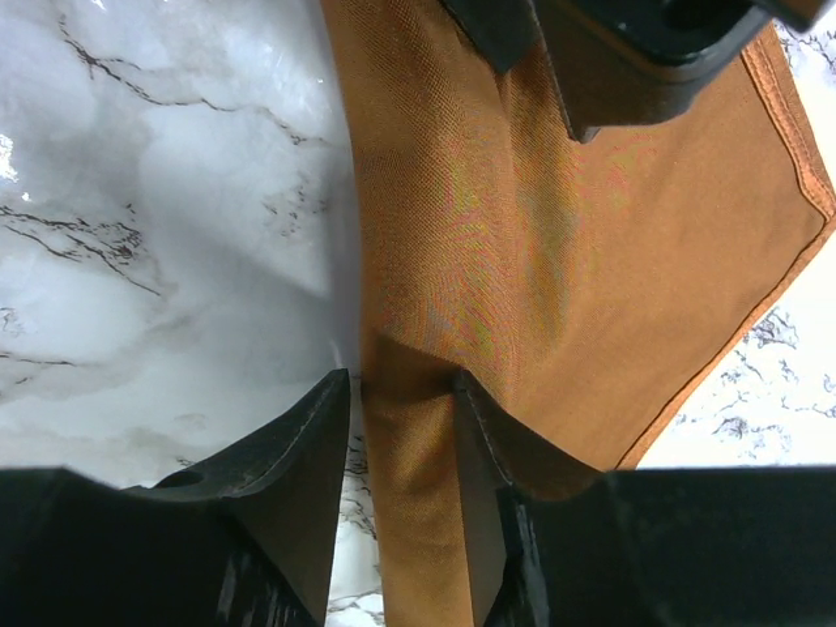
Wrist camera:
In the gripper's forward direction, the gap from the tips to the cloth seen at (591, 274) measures 4.2 cm.
